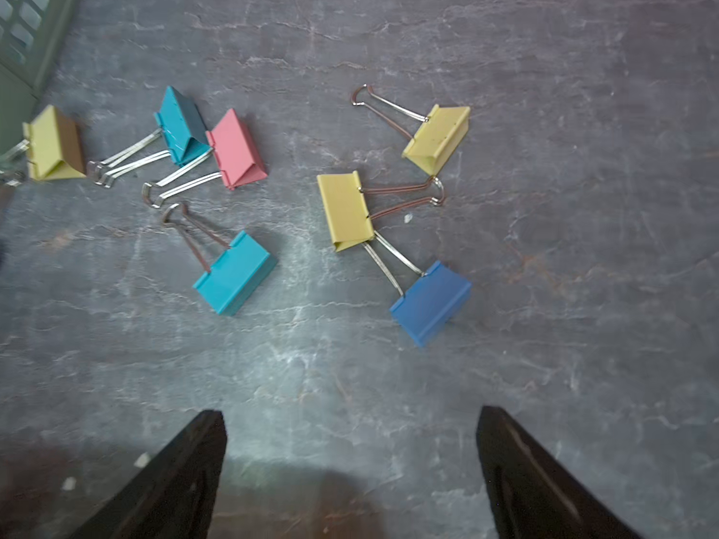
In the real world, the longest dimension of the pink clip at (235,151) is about 0.053 metres.
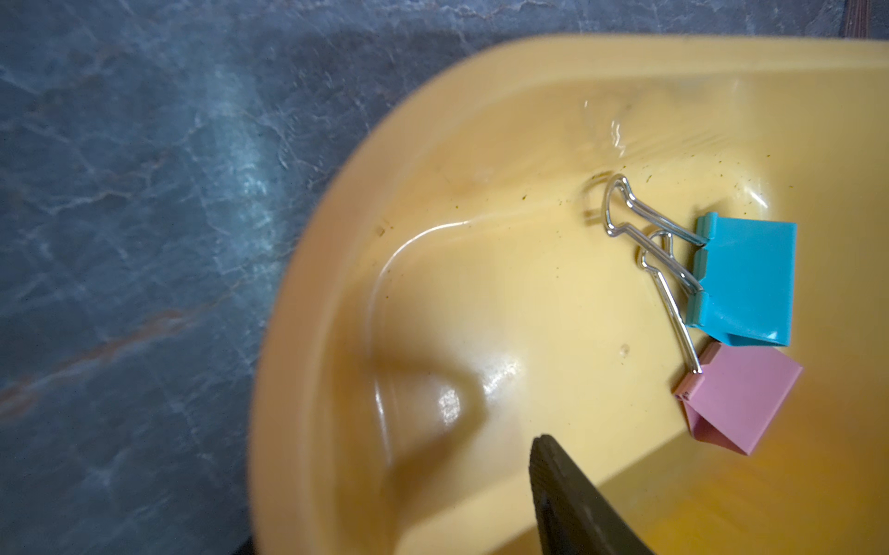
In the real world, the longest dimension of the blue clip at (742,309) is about 0.053 metres.
